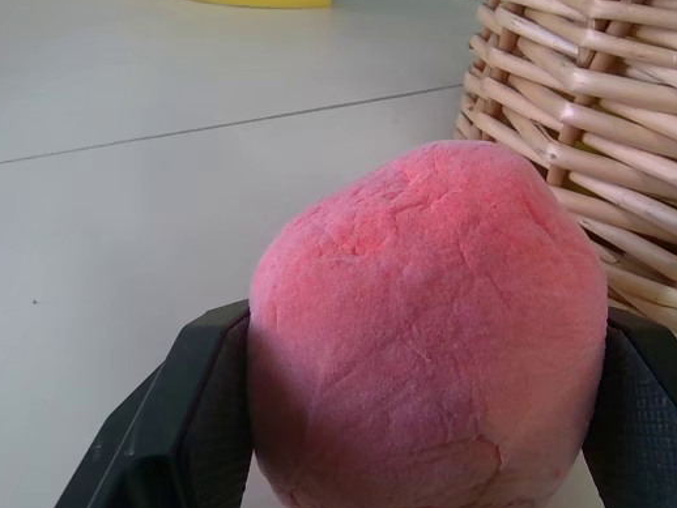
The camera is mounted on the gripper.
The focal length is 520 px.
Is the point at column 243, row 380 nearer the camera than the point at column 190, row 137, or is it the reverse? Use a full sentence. In the depth comparison of the point at column 243, row 380 and the point at column 190, row 137, the closer one is the point at column 243, row 380.
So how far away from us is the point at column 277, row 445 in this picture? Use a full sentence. The depth of the point at column 277, row 445 is 0.076 metres.
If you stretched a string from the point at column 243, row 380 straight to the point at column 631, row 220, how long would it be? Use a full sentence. Measured in 3D, the distance from the point at column 243, row 380 to the point at column 631, row 220 is 0.093 metres.
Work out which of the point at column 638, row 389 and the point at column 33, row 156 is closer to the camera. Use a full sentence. Between the point at column 638, row 389 and the point at column 33, row 156, the one more in the foreground is the point at column 638, row 389.
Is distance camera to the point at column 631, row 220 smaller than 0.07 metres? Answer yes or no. no
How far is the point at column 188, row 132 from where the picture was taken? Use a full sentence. In this image, the depth of the point at column 188, row 132 is roughly 0.209 metres.
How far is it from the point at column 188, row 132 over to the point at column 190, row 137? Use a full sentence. The Euclidean distance from the point at column 188, row 132 to the point at column 190, row 137 measures 0.004 metres.
